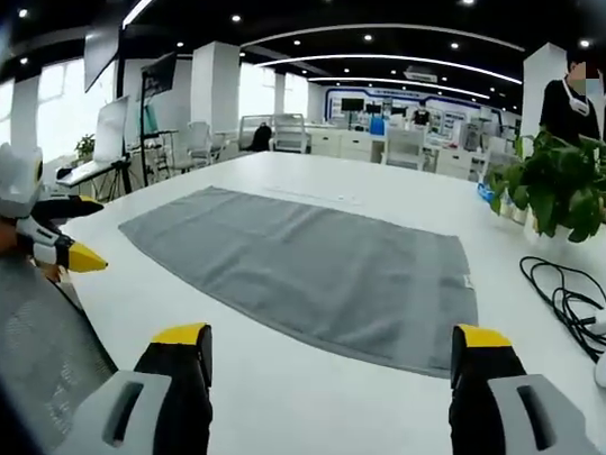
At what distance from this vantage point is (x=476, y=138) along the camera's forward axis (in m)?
2.653

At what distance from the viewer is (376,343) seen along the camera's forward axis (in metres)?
0.226

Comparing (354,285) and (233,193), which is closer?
(354,285)

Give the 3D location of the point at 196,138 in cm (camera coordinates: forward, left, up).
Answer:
(344.2, 179.0, 144.3)

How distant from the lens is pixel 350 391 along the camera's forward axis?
0.580 feet

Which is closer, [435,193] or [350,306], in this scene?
[350,306]

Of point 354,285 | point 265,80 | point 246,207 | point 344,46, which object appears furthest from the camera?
point 265,80

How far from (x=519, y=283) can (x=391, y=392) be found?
1.039 feet

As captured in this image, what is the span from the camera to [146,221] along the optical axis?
49.8 centimetres

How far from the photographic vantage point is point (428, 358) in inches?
7.75

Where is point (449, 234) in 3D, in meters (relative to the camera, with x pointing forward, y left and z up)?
(0.448, -0.318, -0.016)

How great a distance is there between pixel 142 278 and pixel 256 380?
0.847 feet

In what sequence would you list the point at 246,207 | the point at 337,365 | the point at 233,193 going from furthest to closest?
the point at 233,193
the point at 246,207
the point at 337,365

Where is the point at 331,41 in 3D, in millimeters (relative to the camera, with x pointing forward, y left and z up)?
(4154, -532, 4263)

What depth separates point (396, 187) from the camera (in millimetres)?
758

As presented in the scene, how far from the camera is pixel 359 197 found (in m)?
0.654

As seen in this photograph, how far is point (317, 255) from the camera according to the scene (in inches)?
15.20

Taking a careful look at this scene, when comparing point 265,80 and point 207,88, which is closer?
point 207,88

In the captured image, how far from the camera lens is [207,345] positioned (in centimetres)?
9.3

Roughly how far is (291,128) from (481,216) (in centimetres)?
310.6

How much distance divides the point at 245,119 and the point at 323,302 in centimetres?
371.1

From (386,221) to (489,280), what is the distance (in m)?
0.262

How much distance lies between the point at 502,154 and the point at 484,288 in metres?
2.705
